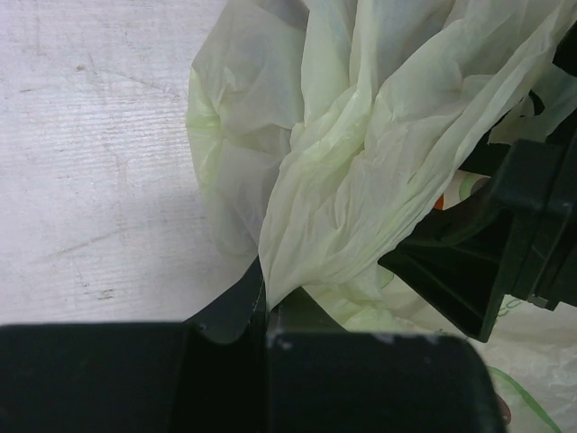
Query: How far back from the lens is point (366, 198)?
(A) 18 centimeters
(B) 27 centimeters
(C) 12 centimeters
Result: (C)
Query: Relative to the camera, is point (151, 98) nearer than point (313, 189)?
(A) No
(B) Yes
Result: (A)
Query: What is the depth value of point (217, 386)?
(A) 10 centimeters
(B) 5 centimeters
(C) 4 centimeters
(D) 7 centimeters
Result: (B)
Query: Of the two, point (321, 47) and point (86, 62), which is closest to the camera?
(A) point (86, 62)
(B) point (321, 47)
Result: (B)
